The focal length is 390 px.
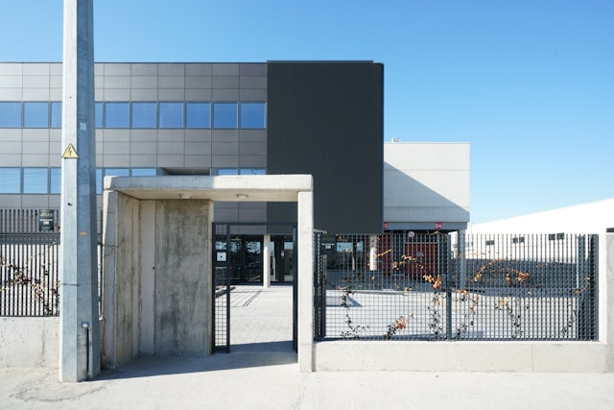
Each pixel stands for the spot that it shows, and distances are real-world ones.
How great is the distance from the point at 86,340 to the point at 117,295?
2.95 feet

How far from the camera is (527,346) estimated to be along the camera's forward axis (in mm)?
6848

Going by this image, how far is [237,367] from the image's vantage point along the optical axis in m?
7.19

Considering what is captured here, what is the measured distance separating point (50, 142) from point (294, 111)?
13829mm

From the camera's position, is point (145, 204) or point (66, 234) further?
point (145, 204)

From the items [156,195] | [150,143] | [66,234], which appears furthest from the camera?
[150,143]

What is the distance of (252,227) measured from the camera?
73.7ft

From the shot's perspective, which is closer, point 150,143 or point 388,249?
point 388,249

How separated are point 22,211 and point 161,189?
2.49m

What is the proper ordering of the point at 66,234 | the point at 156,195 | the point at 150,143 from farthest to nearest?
the point at 150,143 > the point at 156,195 > the point at 66,234

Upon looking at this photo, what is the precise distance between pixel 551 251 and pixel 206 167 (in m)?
18.2

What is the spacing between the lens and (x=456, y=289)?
717 centimetres

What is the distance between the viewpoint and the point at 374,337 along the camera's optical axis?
7277 mm

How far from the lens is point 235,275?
22.9m

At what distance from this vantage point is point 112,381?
21.0ft

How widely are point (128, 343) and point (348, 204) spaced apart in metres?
15.8

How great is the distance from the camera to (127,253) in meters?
7.51

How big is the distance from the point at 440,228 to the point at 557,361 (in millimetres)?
22014

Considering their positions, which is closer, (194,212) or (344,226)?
(194,212)

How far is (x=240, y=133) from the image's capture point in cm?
2219

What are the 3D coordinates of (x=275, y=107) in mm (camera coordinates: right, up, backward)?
(-1784, 5599, -22234)

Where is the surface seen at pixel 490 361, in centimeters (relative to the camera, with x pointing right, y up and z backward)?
(325, -276, -687)

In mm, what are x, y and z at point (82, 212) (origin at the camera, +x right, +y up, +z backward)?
(-3740, -128, -6488)
